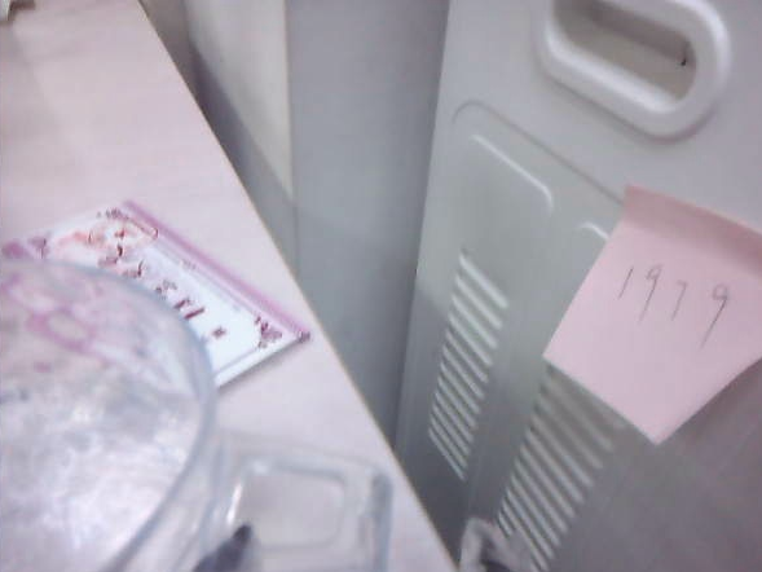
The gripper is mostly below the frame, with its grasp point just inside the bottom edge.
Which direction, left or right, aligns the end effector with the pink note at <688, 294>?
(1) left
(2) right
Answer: (2)
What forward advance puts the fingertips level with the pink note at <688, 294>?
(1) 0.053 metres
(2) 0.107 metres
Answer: (2)
